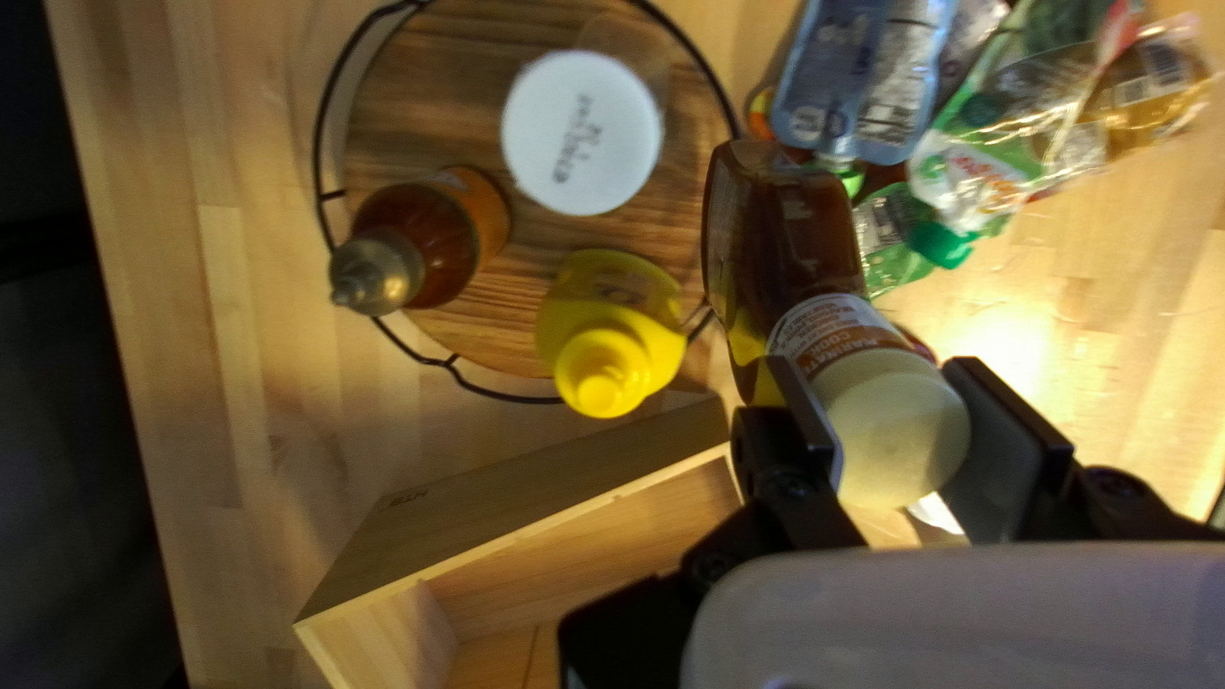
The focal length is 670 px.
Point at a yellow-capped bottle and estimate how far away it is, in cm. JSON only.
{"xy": [610, 340], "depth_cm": 27.0}
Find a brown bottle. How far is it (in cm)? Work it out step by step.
Pixel: (431, 223)
Edge pixels: (398, 184), (436, 306)
Span in the image = sqrt((436 - 398)**2 + (306 - 184)**2) = 128 px
Physical span ~ 5.4 cm
Distance from the camera = focal length * physical span / span in the image = 670 * 5.4 / 128 = 28.3 cm
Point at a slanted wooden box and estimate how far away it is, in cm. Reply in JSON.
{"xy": [495, 546], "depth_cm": 39.0}
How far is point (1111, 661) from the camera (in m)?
0.07
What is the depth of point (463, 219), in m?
0.30
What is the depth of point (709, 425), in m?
0.42
